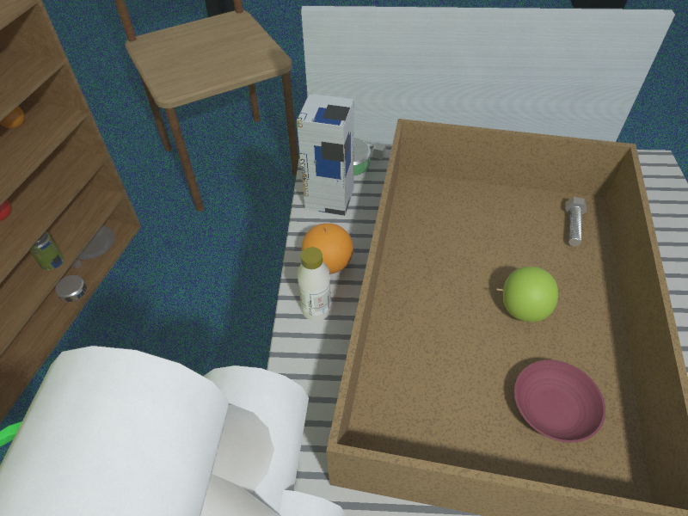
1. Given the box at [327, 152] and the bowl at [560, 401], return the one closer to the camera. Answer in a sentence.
The nearer one is the bowl.
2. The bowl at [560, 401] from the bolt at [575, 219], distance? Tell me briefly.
Around 13.2 inches, point to point.
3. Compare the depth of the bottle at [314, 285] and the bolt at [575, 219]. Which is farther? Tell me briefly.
The bolt.
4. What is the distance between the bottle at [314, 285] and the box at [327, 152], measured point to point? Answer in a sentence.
It's about 9.2 inches.
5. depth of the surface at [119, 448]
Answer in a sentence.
It's roughly 10.1 inches from the lens.
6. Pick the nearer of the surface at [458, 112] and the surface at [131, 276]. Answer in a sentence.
That's the surface at [458, 112].
